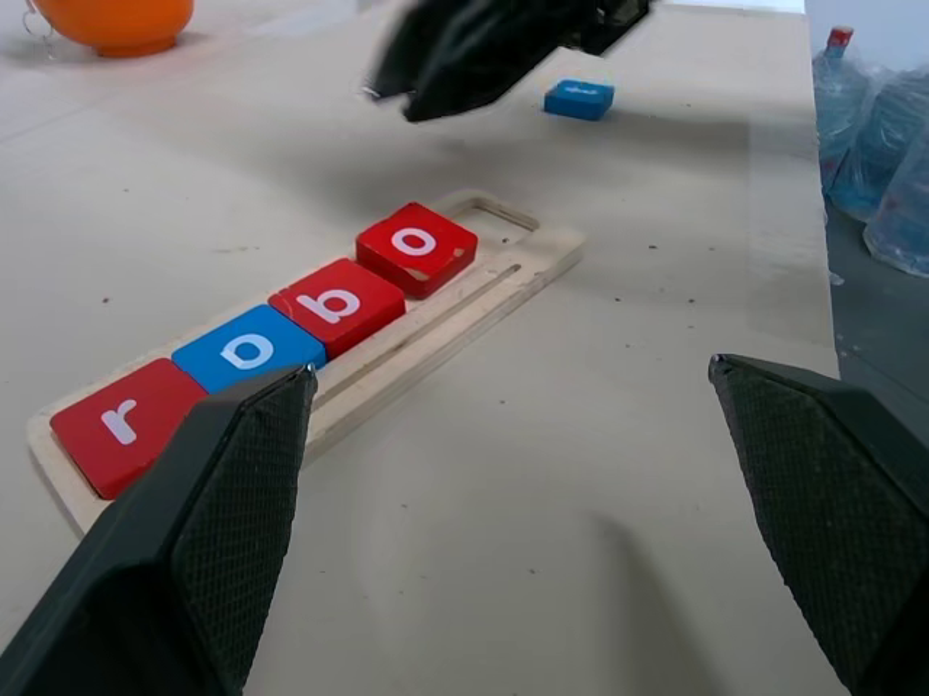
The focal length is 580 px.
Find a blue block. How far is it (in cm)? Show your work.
Location: (579, 99)
Opposite edges: (545, 94), (611, 105)
Apparent size = √((611 − 545)² + (105 − 94)²) = 67 px
True size ≈ 3.7 cm
Depth = focal length × true size ÷ apparent size = 580 × 3.7 ÷ 67 = 32.0 cm
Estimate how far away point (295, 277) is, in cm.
20.3
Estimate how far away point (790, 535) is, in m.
0.080
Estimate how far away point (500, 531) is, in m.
0.129
